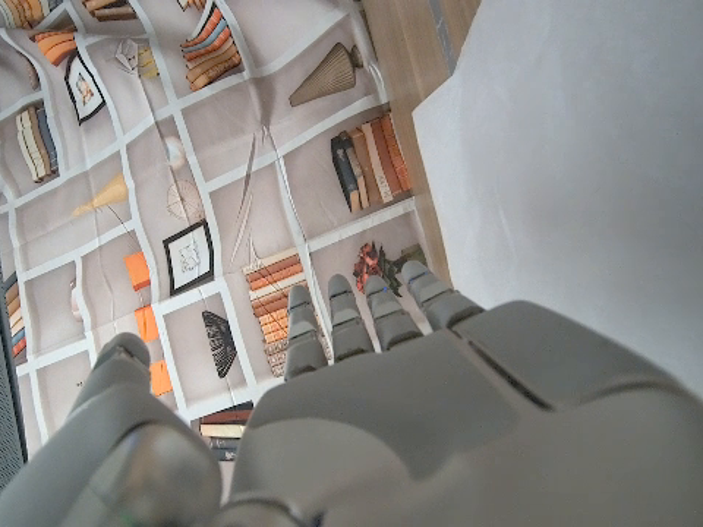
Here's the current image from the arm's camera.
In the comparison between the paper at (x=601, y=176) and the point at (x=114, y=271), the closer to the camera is the paper at (x=601, y=176).
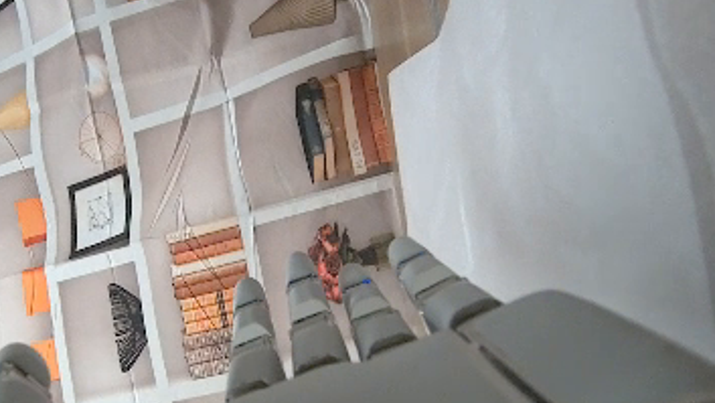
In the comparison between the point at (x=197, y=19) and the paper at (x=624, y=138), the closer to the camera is the paper at (x=624, y=138).
